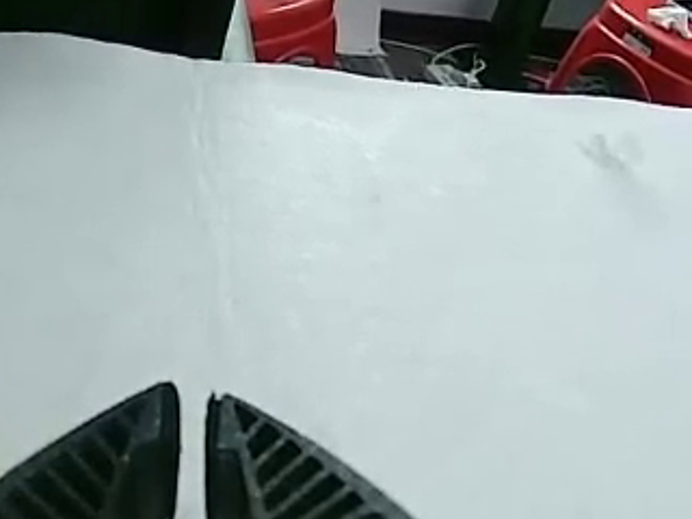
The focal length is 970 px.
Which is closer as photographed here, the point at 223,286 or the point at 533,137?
the point at 223,286

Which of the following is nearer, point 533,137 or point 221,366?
point 221,366

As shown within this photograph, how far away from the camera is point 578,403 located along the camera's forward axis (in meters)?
0.324

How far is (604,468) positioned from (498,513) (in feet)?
0.144

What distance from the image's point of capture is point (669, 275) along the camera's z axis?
1.311 feet

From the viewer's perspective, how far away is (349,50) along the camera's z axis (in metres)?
2.018

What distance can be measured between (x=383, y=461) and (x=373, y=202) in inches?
5.41

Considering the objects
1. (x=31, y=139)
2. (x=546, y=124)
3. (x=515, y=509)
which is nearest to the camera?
(x=515, y=509)

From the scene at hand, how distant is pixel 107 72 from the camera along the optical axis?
1.392 ft

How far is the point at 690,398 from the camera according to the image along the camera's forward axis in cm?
34.0

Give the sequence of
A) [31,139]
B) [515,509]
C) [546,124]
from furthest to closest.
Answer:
[546,124] > [31,139] > [515,509]

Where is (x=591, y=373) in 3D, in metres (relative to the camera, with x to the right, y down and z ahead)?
(0.082, 0.038, 0.338)

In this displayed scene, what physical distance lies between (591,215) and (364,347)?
149 mm

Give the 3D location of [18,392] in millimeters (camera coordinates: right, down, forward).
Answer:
(-93, 38, 268)

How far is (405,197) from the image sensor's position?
1.312 ft

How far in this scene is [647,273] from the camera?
397 millimetres

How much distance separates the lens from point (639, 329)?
0.366 m

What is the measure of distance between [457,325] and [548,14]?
1.945m

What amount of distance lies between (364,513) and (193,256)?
23.9cm

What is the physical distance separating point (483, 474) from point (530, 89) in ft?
6.113

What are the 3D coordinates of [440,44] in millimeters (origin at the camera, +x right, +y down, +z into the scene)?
(208, -482, 2238)

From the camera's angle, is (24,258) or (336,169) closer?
(24,258)

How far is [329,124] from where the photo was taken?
433mm
